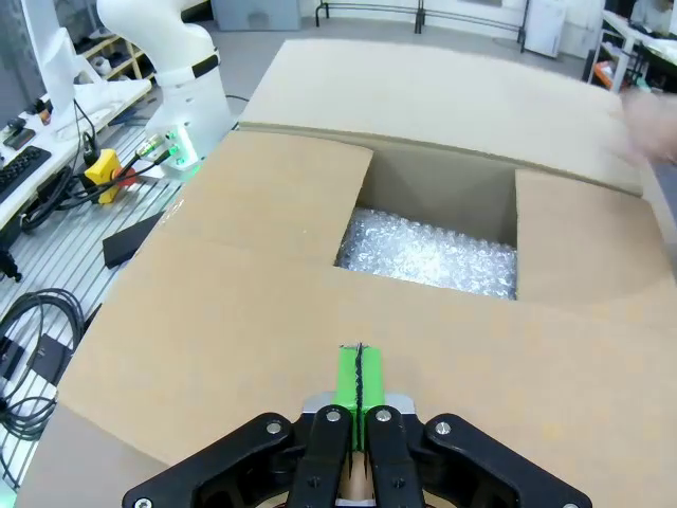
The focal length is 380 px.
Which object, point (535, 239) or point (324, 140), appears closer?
point (535, 239)

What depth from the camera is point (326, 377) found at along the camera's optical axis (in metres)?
0.160

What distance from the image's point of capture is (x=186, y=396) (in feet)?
0.515

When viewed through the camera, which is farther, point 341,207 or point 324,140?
point 324,140

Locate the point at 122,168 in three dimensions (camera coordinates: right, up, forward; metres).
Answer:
(-0.414, 0.181, 0.639)

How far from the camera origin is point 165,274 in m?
0.201

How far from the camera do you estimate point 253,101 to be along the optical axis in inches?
12.12

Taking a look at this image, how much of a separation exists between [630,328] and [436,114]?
0.205 metres

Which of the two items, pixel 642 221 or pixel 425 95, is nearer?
pixel 642 221

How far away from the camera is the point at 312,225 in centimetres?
22.9

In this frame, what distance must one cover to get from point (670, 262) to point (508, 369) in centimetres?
16.9

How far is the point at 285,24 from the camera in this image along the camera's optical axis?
128.10 inches

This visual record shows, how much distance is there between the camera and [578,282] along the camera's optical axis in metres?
0.191

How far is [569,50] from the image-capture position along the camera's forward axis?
116.40 inches

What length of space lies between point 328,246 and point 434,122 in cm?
13.6

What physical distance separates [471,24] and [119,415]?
13.461 ft

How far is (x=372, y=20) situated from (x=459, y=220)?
12.963ft

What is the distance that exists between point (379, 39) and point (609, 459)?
11.571 feet

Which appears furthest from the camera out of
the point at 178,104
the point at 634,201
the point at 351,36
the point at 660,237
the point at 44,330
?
the point at 351,36

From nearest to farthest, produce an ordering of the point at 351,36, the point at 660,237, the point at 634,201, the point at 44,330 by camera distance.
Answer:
the point at 660,237
the point at 634,201
the point at 44,330
the point at 351,36

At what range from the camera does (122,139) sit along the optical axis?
0.789m

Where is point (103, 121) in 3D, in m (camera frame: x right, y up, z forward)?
(-0.550, 0.332, 0.735)

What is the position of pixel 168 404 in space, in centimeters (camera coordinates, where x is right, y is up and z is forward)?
(-7.7, -6.4, 15.5)
